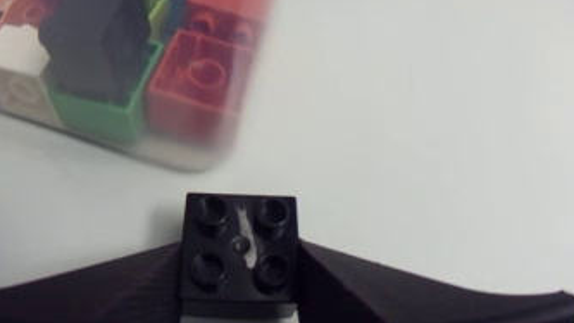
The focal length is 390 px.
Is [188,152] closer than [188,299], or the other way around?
[188,299]

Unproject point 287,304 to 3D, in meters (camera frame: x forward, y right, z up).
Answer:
(0.095, 0.001, -0.036)

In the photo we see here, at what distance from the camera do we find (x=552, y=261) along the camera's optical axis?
14.3cm

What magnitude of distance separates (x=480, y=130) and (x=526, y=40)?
0.136 m

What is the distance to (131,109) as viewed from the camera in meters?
0.109

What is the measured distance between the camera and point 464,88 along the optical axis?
0.193 meters

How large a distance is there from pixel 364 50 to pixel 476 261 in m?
0.114

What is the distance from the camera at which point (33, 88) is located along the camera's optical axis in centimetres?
10.8

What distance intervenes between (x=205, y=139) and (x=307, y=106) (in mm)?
56

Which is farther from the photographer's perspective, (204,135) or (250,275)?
(204,135)

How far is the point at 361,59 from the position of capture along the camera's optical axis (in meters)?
0.187

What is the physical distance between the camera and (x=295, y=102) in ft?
0.532

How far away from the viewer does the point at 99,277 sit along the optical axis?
0.063m

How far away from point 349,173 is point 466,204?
5.3cm

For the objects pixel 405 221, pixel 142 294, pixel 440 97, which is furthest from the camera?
pixel 440 97

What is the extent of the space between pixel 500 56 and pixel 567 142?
7.1cm

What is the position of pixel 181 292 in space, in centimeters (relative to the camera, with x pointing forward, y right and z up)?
(9.1, -2.6, -3.3)

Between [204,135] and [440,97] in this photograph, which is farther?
[440,97]

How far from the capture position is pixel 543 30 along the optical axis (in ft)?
0.893

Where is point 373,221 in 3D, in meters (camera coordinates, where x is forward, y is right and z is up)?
(0.137, 0.031, -0.022)

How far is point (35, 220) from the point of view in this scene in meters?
0.111

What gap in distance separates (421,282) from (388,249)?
69mm

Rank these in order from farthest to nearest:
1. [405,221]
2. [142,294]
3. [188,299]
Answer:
[405,221]
[188,299]
[142,294]
